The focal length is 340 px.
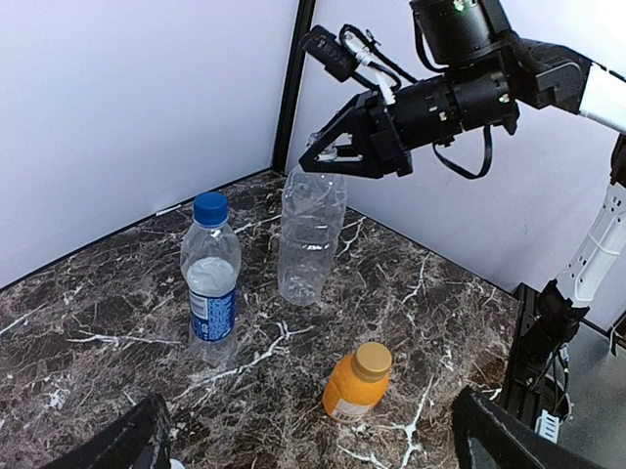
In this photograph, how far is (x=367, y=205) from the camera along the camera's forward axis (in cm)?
85.9

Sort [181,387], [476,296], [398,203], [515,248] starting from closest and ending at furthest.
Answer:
[181,387] < [476,296] < [515,248] < [398,203]

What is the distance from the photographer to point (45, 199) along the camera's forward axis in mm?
447

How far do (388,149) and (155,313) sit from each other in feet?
1.290

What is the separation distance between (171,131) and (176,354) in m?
0.434

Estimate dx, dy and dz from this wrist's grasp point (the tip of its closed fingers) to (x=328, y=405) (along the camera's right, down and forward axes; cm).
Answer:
(2.5, 14.6, 27.0)

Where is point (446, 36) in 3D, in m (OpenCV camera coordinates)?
(0.108, -0.153, 0.211)

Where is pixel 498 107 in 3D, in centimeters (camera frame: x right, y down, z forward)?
(16.1, -10.6, 23.3)

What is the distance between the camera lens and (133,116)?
0.528 meters

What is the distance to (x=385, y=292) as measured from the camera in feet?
1.905

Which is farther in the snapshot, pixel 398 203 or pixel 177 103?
pixel 398 203

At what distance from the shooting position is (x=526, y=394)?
421 mm

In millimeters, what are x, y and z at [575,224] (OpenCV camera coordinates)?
(579, -25, 557)

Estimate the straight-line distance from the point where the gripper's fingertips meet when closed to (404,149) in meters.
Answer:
0.229

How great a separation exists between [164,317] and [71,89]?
1.271ft

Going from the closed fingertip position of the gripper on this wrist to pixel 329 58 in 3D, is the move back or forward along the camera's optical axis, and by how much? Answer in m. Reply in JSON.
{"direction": "forward", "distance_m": 0.160}

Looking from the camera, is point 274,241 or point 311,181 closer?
point 311,181

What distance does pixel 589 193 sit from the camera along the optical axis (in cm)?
51.6

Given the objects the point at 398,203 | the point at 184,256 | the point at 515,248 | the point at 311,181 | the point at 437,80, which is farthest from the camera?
the point at 398,203

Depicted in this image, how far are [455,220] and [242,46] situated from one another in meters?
0.624

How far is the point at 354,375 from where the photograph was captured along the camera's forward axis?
0.321 m

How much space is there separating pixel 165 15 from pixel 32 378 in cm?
60.6

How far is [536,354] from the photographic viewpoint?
0.464 m

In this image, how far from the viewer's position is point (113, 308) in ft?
1.445

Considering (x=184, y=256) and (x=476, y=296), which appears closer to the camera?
(x=184, y=256)

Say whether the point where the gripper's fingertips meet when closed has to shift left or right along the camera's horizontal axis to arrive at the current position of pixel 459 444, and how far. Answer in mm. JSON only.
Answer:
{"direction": "right", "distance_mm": 46}

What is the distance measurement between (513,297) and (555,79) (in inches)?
21.88
